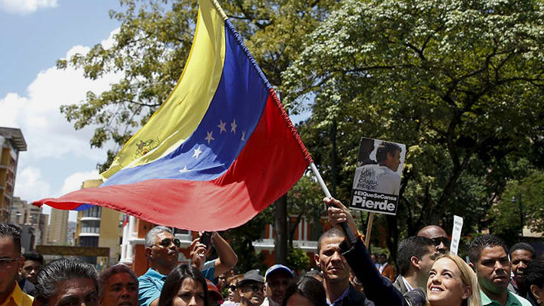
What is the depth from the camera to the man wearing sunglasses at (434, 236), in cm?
563.7
